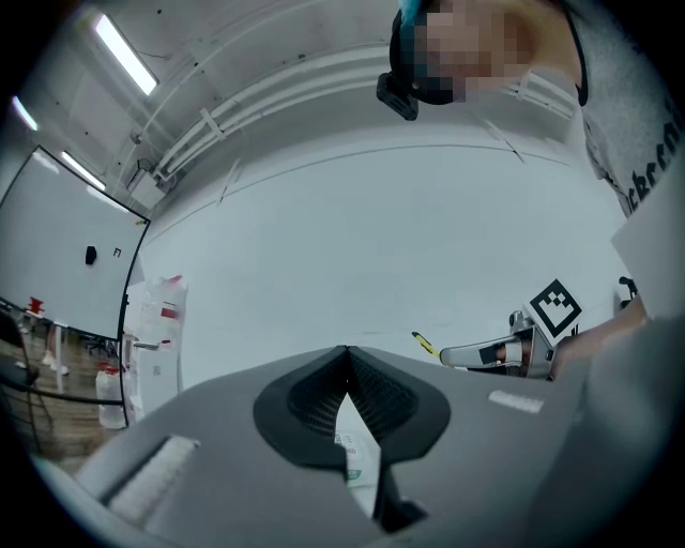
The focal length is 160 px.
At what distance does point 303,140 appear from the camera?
1.224 meters

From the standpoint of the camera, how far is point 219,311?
0.759 meters

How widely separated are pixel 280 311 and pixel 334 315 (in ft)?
0.806

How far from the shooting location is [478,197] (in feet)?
2.043

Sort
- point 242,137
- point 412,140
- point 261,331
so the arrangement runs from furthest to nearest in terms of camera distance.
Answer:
point 242,137 > point 412,140 > point 261,331

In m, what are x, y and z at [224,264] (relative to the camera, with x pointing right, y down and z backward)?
(-0.738, -0.038, -0.870)

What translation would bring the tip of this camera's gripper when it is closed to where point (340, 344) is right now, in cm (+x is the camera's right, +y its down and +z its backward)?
(-1.7, 21.8, -45.8)

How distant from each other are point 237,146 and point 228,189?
3.366ft

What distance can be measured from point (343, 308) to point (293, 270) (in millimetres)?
296

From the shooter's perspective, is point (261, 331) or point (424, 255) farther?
point (261, 331)

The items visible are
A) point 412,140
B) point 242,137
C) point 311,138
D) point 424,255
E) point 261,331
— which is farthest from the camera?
point 242,137

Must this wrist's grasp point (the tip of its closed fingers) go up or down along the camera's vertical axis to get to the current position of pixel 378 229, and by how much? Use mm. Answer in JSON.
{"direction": "up", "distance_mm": 238}

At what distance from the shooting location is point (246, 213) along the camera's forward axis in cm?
97.9

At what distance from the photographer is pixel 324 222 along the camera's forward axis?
779 mm

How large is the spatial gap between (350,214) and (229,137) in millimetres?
2488

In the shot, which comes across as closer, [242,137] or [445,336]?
[445,336]

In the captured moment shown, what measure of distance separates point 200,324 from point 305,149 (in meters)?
1.524

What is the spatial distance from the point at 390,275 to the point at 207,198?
1.867 meters

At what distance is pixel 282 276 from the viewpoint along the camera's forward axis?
0.731 metres

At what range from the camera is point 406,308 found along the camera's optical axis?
1.830ft

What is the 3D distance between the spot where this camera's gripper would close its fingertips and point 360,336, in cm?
49.2

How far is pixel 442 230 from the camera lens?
2.040 feet

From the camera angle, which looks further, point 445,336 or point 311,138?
point 311,138

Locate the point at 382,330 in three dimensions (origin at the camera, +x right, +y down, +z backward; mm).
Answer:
(142, 213, -552)

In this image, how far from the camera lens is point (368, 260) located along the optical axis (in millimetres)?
657

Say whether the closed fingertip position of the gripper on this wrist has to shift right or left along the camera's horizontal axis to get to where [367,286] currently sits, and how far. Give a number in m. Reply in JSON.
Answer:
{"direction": "right", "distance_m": 0.087}

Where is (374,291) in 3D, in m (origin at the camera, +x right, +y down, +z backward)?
(0.118, 0.079, -0.609)
